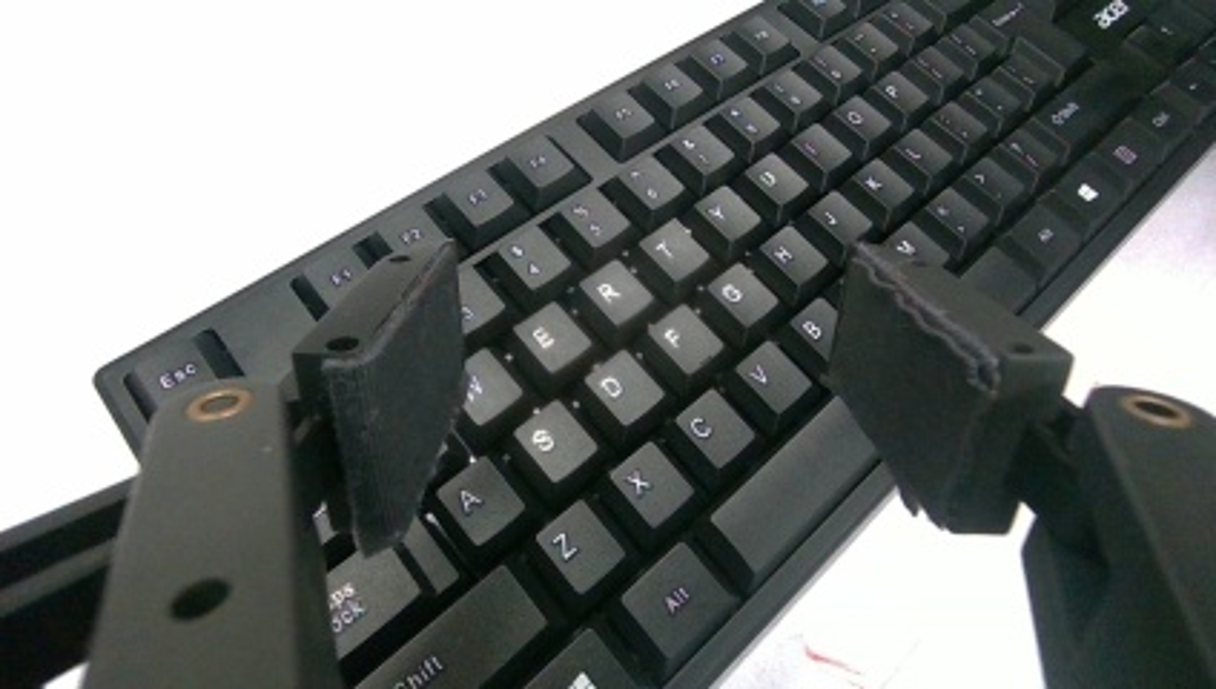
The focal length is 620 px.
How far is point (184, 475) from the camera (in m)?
0.063
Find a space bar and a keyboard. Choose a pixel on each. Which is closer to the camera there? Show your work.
Space bar: pixel (775, 509), depth ≈ 12.8 cm
Keyboard: pixel (967, 133), depth ≈ 18.0 cm
Comparison: 12.8 < 18.0
Closer: space bar
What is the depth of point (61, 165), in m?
0.171
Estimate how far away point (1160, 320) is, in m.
0.182
